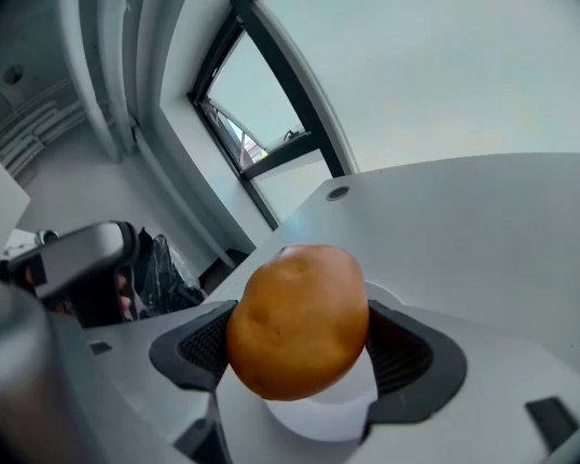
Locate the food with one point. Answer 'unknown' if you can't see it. (301, 321)
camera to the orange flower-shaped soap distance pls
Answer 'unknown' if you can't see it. unknown
